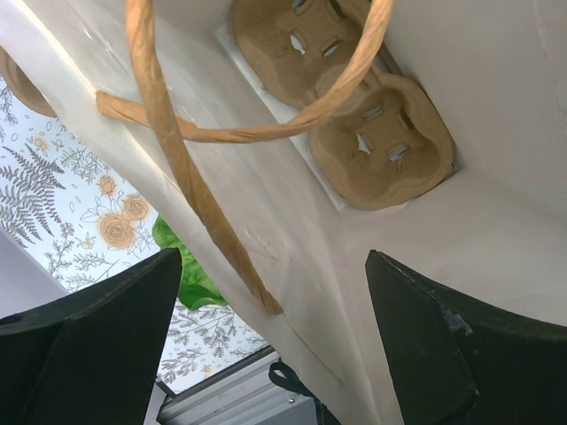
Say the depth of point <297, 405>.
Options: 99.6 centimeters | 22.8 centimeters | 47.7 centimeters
47.7 centimeters
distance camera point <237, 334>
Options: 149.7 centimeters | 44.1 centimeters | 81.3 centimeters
44.1 centimeters
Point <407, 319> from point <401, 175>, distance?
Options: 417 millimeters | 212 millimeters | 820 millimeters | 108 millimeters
212 millimeters
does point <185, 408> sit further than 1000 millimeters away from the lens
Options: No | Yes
No
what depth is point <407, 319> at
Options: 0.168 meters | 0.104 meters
0.104 meters
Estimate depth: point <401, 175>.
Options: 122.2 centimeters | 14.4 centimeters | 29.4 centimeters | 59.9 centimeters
29.4 centimeters
